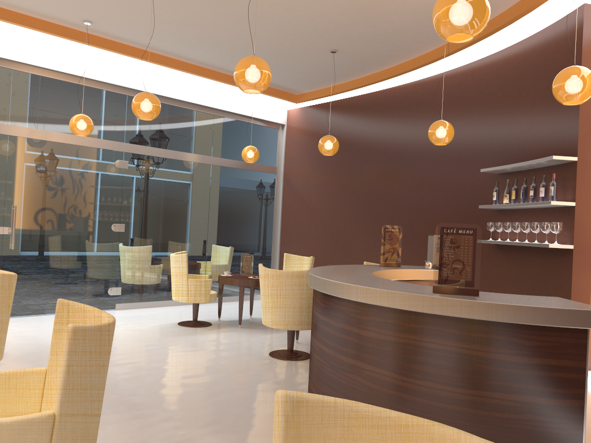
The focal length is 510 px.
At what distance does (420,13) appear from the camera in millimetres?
5940

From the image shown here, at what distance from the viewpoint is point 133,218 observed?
8.21 m

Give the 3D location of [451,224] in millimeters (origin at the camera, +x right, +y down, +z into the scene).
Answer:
(915, 15, 2999)

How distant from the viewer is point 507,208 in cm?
602

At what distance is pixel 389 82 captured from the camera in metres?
8.29

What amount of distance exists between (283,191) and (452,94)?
4074 mm

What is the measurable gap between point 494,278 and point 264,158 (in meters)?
5.19

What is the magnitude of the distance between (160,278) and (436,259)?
6389 mm

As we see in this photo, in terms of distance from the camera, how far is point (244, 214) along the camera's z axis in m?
9.74

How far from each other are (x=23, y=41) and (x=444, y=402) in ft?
23.1

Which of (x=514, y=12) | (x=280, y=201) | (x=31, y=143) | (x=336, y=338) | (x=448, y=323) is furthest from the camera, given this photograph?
(x=280, y=201)

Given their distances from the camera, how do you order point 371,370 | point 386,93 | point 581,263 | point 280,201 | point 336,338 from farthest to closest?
1. point 280,201
2. point 386,93
3. point 581,263
4. point 336,338
5. point 371,370

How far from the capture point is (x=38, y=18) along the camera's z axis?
667cm

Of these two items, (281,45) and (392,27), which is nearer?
(392,27)

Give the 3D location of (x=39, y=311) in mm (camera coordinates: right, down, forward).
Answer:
(-3642, 1277, 7283)

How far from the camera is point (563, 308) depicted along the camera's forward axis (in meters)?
2.62

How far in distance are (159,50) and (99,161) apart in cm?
190

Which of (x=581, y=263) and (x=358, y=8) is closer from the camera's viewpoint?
(x=581, y=263)

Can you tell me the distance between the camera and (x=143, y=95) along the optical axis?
5.26 meters

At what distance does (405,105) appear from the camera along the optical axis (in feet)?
26.4

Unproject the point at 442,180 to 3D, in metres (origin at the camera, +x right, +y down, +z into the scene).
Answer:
(2.10, -0.59, 7.30)

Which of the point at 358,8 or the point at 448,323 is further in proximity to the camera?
the point at 358,8

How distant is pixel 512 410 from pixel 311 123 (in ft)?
25.1
